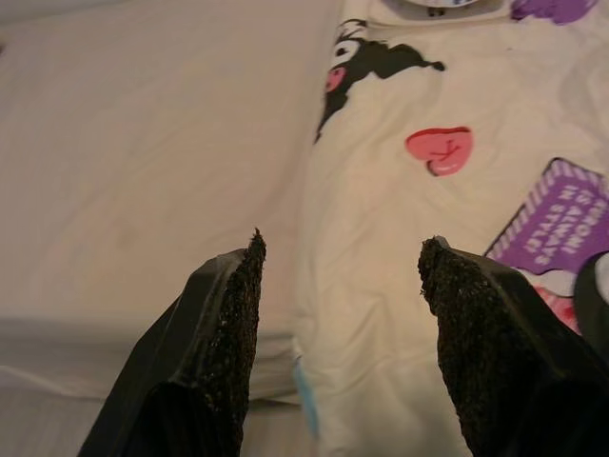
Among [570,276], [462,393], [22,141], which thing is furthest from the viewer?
[22,141]

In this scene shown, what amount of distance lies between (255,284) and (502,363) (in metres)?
0.058

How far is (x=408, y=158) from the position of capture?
1.371 ft

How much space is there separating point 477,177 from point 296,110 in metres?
0.295

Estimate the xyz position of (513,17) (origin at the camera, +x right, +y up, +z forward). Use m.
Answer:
(0.277, 0.275, 0.517)

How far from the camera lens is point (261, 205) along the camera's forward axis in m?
0.495

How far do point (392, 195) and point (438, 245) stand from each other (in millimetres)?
300

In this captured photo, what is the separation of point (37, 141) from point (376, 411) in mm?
838

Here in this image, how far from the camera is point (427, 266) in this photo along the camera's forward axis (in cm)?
10.7

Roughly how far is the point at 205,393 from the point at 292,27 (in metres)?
0.802

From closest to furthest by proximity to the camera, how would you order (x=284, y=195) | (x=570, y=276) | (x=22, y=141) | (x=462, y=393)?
(x=462, y=393)
(x=570, y=276)
(x=284, y=195)
(x=22, y=141)

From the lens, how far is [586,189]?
1.112 ft

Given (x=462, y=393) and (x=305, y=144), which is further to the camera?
(x=305, y=144)

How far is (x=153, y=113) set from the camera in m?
0.756

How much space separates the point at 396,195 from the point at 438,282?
11.91 inches

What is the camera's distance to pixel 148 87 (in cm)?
79.1

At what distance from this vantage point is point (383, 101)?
1.587 ft

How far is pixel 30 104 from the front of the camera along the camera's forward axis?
842 millimetres

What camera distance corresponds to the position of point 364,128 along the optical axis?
1.528 feet

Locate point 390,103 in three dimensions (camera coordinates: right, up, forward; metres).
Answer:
(0.105, 0.148, 0.478)

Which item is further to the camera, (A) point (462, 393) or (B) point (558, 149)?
(B) point (558, 149)

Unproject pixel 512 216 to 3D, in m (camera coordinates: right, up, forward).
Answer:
(0.184, 0.006, 0.345)

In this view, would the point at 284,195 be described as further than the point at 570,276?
Yes
